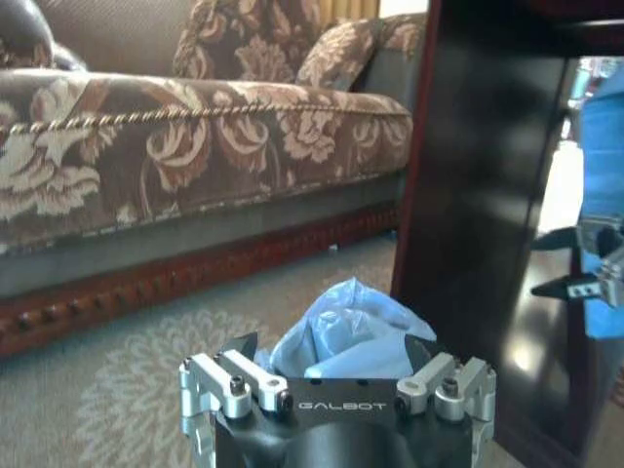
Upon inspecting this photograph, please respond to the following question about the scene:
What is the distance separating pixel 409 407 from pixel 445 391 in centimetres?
1.7

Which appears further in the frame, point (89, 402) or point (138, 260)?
point (138, 260)

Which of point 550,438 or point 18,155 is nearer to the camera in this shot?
point 18,155

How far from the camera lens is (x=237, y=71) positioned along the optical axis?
1335 mm

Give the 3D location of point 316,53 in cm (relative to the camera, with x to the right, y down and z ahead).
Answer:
(-0.2, -63.1, 144.7)

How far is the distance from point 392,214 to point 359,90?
425 mm

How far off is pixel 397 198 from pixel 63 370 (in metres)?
1.18

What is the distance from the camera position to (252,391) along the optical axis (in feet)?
0.43

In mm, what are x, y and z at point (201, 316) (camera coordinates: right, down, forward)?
(-327, 168, 898)

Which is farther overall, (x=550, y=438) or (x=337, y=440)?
(x=550, y=438)

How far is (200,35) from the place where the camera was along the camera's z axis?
50.01 inches

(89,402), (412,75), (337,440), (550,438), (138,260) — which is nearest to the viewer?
(337,440)

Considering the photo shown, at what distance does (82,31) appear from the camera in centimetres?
120.3

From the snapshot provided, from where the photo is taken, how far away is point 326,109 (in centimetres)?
93.1

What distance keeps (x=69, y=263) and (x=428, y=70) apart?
0.81 meters

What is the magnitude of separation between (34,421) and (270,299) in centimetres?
57.0

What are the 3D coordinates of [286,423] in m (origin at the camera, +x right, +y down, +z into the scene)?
(-0.011, 0.052, 0.117)

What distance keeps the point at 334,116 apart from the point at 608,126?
634 millimetres

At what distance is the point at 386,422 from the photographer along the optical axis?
11.5 cm

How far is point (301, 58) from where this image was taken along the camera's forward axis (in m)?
1.60

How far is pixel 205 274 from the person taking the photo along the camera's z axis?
843 mm

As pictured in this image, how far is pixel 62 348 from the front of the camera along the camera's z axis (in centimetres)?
74.5

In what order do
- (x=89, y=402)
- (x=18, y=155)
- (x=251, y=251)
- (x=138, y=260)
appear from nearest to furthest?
(x=18, y=155)
(x=89, y=402)
(x=138, y=260)
(x=251, y=251)
